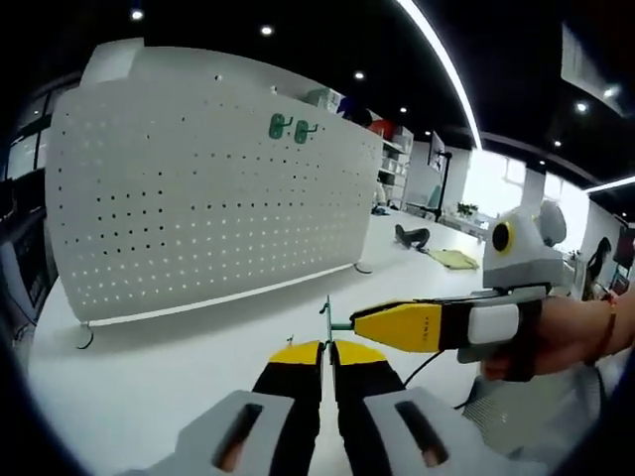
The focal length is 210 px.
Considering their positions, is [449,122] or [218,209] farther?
[449,122]

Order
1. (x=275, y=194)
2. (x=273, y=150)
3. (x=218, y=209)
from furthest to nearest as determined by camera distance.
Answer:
(x=275, y=194)
(x=273, y=150)
(x=218, y=209)

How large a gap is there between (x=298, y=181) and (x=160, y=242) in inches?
10.32

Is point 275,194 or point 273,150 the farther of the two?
point 275,194

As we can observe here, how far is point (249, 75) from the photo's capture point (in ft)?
6.697

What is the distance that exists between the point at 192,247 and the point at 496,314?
36.1 cm

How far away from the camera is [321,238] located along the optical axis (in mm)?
477

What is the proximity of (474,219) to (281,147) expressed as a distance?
3.814 metres

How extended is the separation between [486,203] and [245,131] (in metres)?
5.793

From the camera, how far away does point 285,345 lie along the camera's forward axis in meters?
0.287

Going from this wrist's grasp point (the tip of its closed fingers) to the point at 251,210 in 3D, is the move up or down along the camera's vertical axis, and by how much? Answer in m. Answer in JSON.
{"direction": "up", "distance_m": 0.104}

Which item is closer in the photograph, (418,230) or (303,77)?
(418,230)

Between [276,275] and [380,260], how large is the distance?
384 millimetres

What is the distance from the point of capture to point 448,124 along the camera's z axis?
380.0 cm

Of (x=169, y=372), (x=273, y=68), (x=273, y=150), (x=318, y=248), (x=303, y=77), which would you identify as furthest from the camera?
(x=303, y=77)

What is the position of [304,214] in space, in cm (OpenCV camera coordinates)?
(-3.8, -5.6, 41.6)

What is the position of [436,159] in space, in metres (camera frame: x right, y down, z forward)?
(1.145, -0.847, 1.782)

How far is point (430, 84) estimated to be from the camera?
248.2 centimetres

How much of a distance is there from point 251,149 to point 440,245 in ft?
3.392

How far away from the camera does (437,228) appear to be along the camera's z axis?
4.845 ft

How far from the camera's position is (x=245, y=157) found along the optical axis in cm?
29.2

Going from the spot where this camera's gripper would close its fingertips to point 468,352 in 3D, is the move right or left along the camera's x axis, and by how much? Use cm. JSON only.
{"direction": "right", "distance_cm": 9.2}

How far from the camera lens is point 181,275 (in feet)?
0.922

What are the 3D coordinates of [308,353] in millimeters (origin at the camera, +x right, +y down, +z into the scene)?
(-7, 53, 90)

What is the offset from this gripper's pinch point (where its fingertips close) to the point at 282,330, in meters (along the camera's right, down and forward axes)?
(-0.064, 0.093, 0.193)

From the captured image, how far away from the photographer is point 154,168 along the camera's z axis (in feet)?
0.660

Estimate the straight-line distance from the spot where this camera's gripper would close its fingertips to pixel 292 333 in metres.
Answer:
0.219
